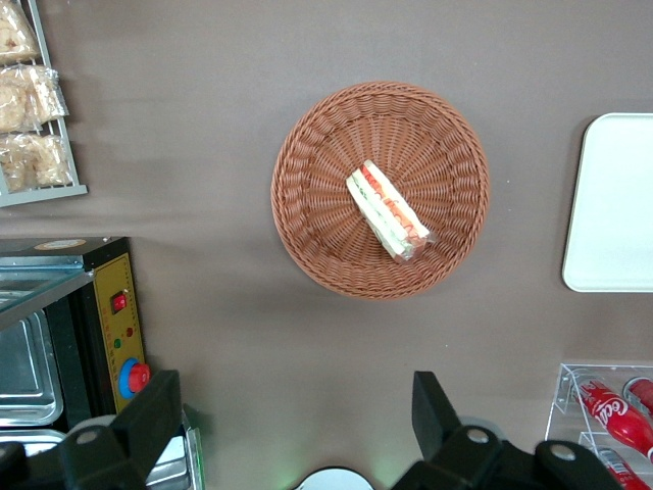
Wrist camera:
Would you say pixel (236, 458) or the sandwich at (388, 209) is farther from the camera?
pixel (236, 458)
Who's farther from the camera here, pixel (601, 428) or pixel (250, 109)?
pixel (601, 428)
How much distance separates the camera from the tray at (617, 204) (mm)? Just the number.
586
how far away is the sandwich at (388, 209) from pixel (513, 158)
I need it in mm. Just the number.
223
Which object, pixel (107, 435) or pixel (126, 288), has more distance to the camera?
pixel (126, 288)
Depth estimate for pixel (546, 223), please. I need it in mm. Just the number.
596
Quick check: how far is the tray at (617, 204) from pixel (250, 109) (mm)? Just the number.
558
